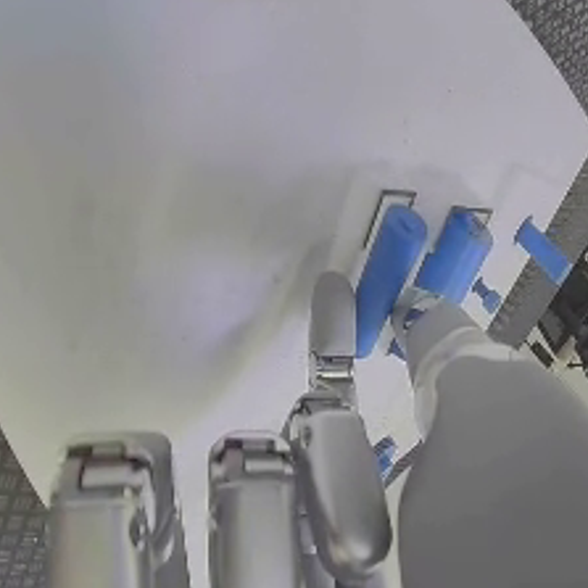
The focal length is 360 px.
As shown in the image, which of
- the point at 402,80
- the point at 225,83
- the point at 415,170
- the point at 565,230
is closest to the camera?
the point at 225,83

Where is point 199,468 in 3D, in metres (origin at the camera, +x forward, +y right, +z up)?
(0.152, -0.045, -0.060)

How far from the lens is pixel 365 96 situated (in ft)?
0.330

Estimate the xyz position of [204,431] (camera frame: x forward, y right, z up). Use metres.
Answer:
(0.142, -0.038, -0.043)

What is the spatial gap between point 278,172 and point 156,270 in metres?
0.038

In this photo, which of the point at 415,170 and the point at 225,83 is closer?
the point at 225,83

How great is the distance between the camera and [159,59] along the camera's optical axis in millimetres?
68

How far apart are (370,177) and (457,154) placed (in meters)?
0.049

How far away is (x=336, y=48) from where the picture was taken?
8.7 centimetres

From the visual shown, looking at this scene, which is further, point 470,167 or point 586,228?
point 586,228

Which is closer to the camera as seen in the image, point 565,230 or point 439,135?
point 439,135

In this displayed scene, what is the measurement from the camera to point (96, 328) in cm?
9.1

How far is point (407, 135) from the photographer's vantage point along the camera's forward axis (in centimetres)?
11.8

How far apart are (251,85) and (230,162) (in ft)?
0.052

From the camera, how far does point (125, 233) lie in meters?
0.083

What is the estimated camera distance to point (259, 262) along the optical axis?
0.371 ft

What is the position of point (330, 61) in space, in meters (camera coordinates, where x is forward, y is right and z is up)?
(0.089, 0.007, 0.049)

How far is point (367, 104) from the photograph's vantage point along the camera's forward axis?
0.102 m

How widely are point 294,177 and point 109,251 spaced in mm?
51

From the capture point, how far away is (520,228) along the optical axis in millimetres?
217

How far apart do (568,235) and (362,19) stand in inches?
16.02

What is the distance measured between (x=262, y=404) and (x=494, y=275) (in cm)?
19.9

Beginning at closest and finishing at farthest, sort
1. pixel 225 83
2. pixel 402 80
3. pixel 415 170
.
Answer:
pixel 225 83 → pixel 402 80 → pixel 415 170
